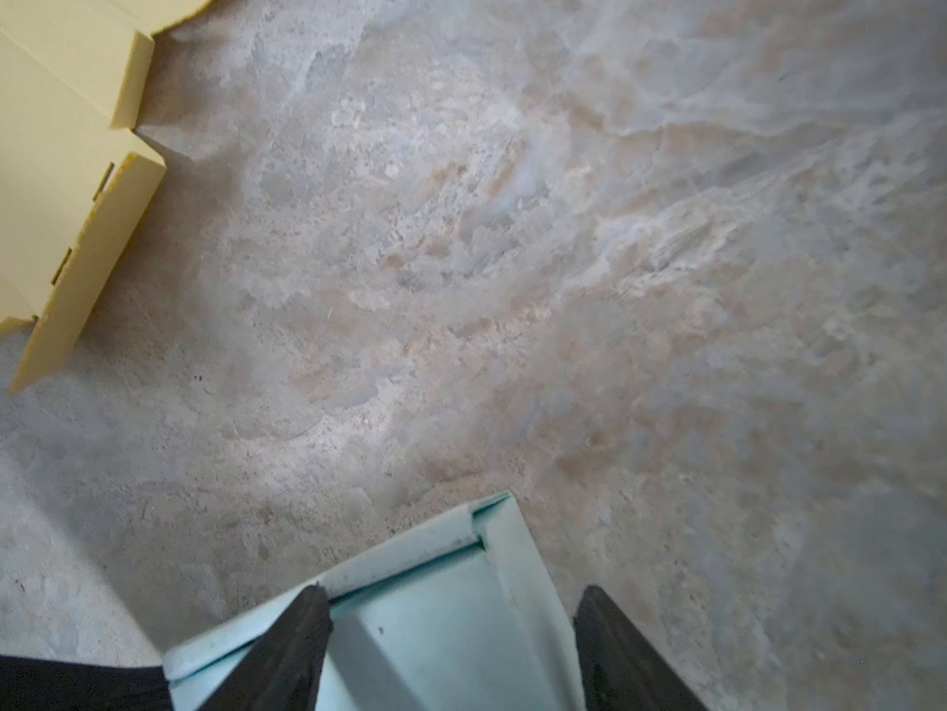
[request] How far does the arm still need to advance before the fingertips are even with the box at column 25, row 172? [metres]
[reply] Around 0.185 metres.
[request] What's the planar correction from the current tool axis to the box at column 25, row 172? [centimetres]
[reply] 22.5 centimetres left, 8.4 centimetres up.
